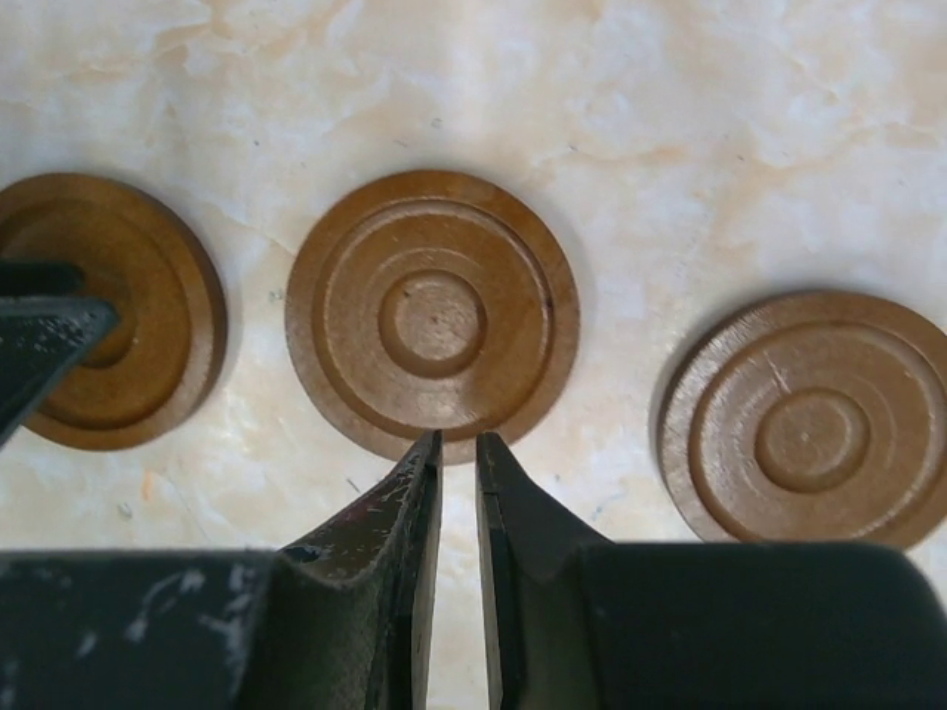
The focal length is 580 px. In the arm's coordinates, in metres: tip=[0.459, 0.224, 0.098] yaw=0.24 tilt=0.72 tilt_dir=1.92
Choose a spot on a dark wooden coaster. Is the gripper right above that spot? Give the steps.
Dark wooden coaster: pixel (804, 429)
Going straight down, the gripper lands at: (479, 386)
Offset right in the picture ≈ 0.118 m
Offset up in the picture ≈ -0.013 m
Picture right, in the arm's axes = (cos(yaw), sin(yaw)) = (cos(0.24), sin(0.24)) = (0.971, 0.238)
Picture up, in the arm's axes = (-sin(yaw), cos(yaw)) = (-0.238, 0.971)
Move = offset right × picture right + offset up × picture up = 0.118 × (0.971, 0.238) + (-0.013) × (-0.238, 0.971) = (0.118, 0.015) m
New position = tip + move = (0.459, 0.224) + (0.118, 0.015) = (0.577, 0.239) m
Length of the move = √(0.118² + 0.015²) = 0.119 m
Lined up (within 0.02 m)? 0.119 ≥ 0.02, so no
